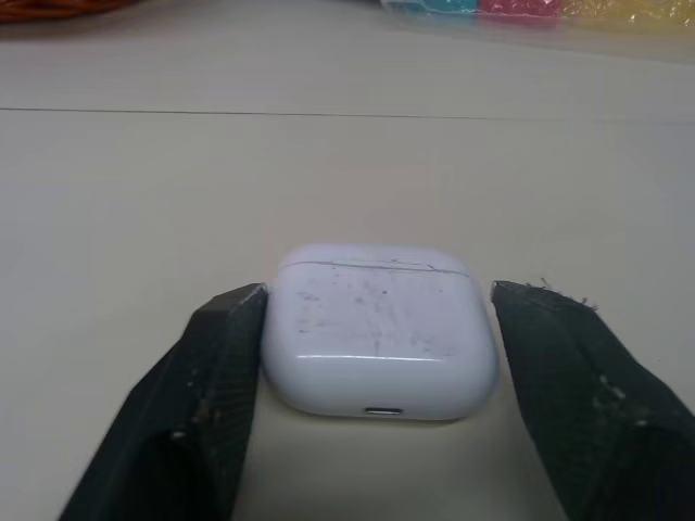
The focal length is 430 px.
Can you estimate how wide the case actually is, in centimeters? 4.9
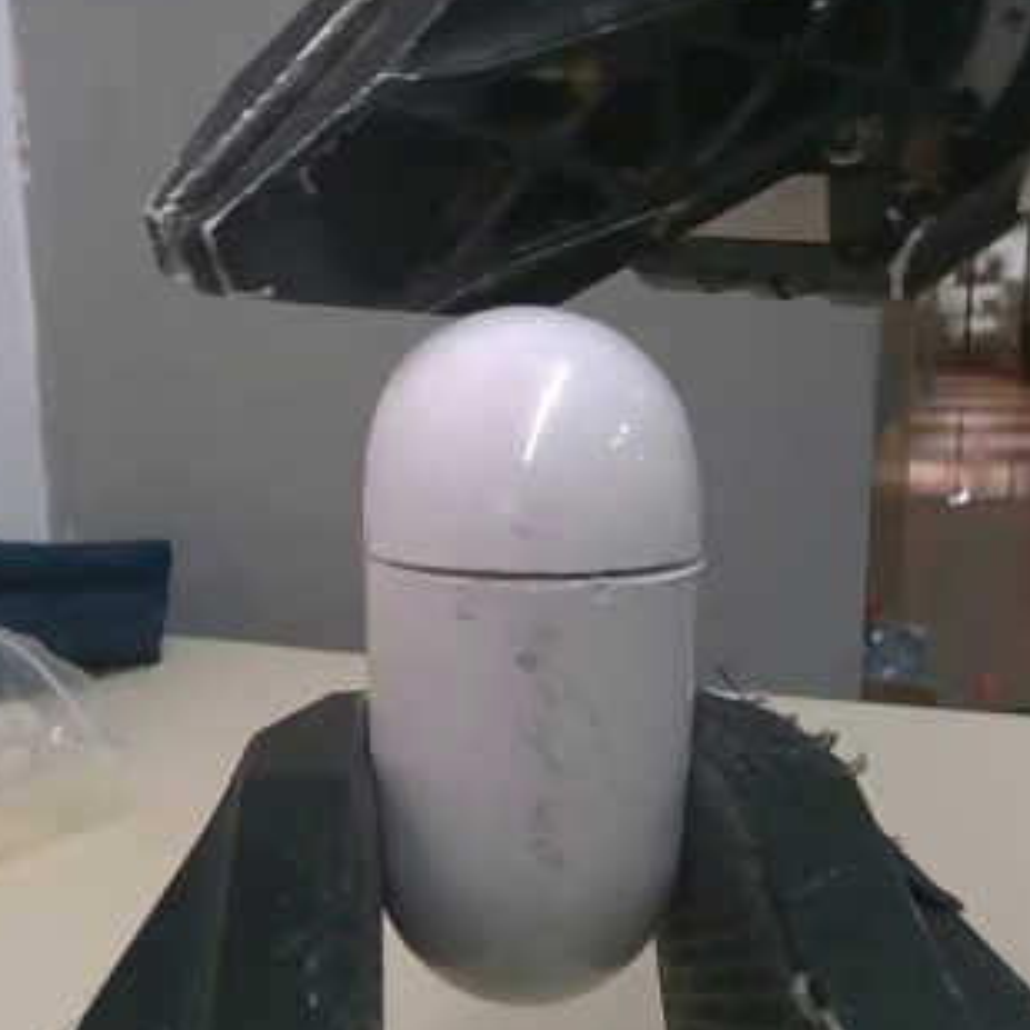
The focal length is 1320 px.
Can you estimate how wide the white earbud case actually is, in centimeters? 2.0
